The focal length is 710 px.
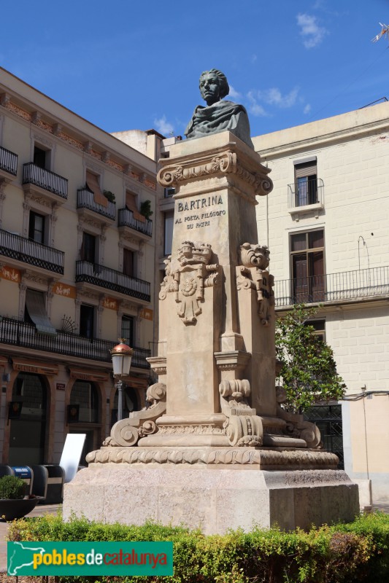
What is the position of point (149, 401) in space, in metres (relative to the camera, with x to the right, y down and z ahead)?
(-0.59, 1.44, 9.26)

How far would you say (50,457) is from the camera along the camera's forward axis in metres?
28.9

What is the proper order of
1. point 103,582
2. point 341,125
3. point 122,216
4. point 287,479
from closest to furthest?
point 103,582, point 287,479, point 341,125, point 122,216

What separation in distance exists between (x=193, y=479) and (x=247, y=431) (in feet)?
2.71

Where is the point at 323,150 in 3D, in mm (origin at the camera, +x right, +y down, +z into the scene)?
(5327, -5823, 29328)

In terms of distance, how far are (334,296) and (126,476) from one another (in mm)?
20198

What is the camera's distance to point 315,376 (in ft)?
73.0

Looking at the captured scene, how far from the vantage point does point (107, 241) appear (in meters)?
34.9

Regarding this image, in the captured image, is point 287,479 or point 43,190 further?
point 43,190

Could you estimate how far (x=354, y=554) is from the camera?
6828 mm

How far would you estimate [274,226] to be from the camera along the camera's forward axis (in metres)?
29.6

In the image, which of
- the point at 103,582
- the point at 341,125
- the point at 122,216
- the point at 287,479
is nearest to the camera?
the point at 103,582

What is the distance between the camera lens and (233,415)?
26.1 ft

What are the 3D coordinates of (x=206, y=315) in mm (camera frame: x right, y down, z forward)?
(143, 291, 8719)

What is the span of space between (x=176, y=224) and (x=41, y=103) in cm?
2356

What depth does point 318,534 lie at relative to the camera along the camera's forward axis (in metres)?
6.69

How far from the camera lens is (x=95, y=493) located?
8062 millimetres

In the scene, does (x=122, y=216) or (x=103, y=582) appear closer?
(x=103, y=582)

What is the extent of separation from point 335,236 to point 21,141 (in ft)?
44.8

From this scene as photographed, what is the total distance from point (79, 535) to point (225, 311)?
3318 mm

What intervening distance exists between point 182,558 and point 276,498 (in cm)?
135

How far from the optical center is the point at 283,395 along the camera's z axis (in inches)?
369

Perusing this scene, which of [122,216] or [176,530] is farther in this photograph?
[122,216]
